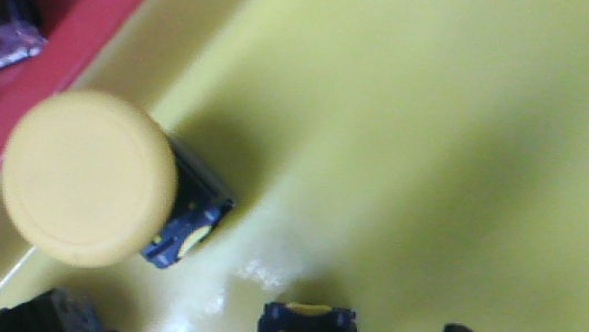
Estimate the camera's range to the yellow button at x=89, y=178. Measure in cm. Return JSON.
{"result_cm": 12.1}
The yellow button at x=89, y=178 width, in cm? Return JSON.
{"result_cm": 3.9}
